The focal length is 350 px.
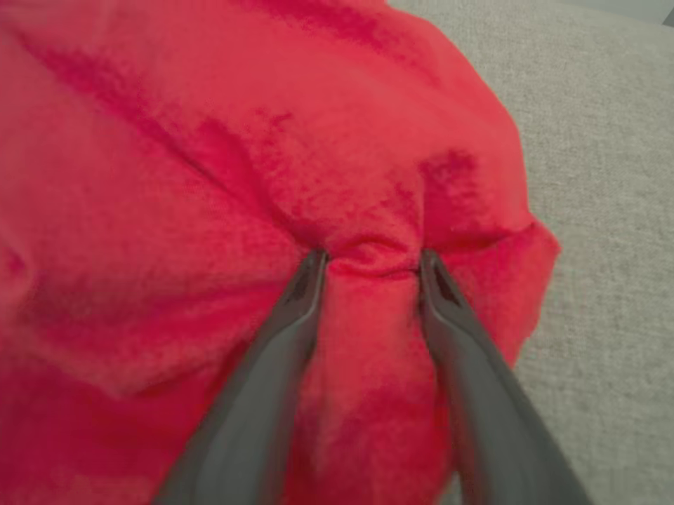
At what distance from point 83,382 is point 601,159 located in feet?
0.580

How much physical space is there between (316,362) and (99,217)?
0.074m

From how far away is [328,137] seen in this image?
0.096m

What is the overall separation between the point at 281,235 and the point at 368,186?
3.1 cm

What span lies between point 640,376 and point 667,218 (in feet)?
0.191

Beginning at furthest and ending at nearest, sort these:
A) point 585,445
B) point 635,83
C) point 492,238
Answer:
point 635,83 > point 492,238 > point 585,445

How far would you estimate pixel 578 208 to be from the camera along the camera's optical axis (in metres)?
0.108

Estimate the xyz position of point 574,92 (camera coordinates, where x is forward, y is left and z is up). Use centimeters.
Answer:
(13.8, -10.3, 7.0)

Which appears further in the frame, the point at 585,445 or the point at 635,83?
the point at 635,83

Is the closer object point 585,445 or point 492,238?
point 585,445

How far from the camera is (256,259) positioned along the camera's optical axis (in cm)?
10.4

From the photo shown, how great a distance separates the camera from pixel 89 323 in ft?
0.309

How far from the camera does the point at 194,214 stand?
0.107 meters

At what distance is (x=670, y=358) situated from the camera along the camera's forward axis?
0.085 meters

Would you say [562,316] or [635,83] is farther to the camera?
[635,83]

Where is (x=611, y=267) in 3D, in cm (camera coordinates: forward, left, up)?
(9.8, -8.4, -0.5)

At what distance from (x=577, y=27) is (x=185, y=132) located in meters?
0.204

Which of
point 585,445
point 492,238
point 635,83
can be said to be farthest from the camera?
point 635,83

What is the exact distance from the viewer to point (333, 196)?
98 mm

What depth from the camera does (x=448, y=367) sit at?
0.076 m

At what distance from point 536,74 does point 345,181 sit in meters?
0.116

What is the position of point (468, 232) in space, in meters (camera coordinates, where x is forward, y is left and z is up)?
(0.100, -0.040, 0.006)

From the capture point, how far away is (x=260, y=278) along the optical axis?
0.337 feet
